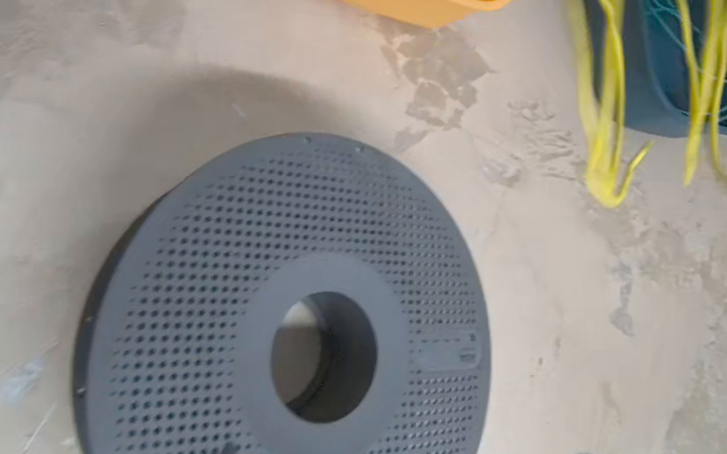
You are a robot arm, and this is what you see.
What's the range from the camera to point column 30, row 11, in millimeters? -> 298mm.
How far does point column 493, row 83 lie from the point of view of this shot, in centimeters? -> It's 45.0cm away.
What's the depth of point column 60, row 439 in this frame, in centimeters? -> About 29.1cm.
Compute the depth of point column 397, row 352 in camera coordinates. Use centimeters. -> It's 30.4cm away.
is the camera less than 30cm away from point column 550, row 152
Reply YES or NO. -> NO
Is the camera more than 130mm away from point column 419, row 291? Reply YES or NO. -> YES
